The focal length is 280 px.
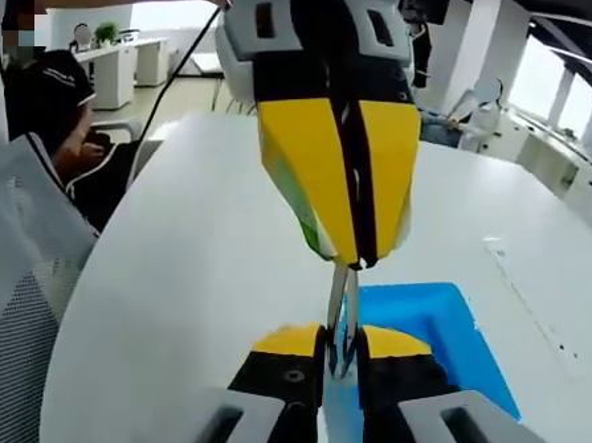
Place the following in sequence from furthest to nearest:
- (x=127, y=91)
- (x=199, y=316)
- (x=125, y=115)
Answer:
(x=127, y=91), (x=125, y=115), (x=199, y=316)

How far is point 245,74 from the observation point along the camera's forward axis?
0.261 ft

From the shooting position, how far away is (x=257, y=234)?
35.4 cm

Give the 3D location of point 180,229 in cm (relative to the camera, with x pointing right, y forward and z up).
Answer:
(-14.8, 33.8, -1.2)

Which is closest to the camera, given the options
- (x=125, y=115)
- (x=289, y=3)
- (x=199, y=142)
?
(x=289, y=3)

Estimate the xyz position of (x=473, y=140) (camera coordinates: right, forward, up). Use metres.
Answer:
(1.390, 1.825, 0.634)

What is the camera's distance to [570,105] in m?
3.15

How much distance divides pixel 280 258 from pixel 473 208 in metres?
0.42

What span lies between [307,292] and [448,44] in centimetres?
470.3

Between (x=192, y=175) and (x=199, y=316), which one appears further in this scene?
(x=192, y=175)

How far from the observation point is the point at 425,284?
0.805ft

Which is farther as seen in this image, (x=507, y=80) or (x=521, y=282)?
(x=507, y=80)

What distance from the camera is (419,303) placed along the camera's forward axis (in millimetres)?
258

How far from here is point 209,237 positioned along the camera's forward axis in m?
0.34

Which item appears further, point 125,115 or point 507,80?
point 507,80

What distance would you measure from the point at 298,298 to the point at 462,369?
185mm

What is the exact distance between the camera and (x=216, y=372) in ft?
0.69

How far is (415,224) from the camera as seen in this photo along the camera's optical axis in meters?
0.42

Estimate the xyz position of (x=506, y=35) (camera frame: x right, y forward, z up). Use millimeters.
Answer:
(2850, 2420, 2632)

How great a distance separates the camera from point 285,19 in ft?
0.28

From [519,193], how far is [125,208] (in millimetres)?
918

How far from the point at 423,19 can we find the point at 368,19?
1.86m

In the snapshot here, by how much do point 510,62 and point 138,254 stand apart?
15.383 ft
